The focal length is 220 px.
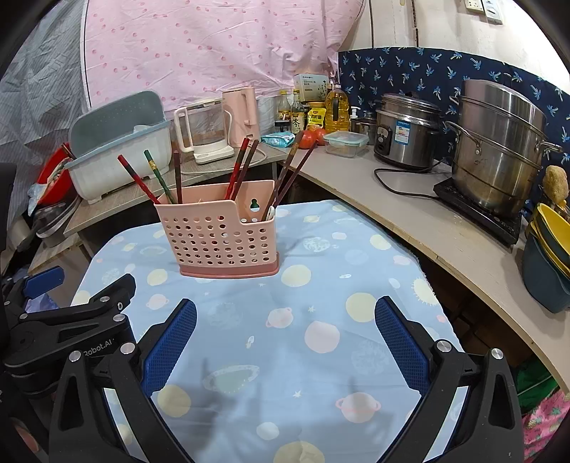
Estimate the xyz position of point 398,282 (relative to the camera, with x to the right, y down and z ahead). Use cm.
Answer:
(19.3, 7.5, 34.4)

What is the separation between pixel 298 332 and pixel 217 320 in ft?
0.395

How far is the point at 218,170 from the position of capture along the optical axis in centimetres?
62.4

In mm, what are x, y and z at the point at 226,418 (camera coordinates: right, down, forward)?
(-71, 208, 188)

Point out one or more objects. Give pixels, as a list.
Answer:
- yellow bowls [550, 228]

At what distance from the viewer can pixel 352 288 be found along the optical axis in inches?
13.49

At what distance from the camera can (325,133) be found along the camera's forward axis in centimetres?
87.4

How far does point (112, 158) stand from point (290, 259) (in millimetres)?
637

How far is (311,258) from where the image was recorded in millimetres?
402

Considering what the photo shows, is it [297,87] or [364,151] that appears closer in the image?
[364,151]

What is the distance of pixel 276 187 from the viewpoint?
0.325 m

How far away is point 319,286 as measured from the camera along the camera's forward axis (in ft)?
1.146

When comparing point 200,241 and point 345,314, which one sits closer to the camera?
point 345,314

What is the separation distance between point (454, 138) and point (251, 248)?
943 mm

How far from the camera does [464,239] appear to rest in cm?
37.8

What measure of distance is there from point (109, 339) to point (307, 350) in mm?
241

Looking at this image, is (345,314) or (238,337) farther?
(345,314)

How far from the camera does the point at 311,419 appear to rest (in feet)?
0.617
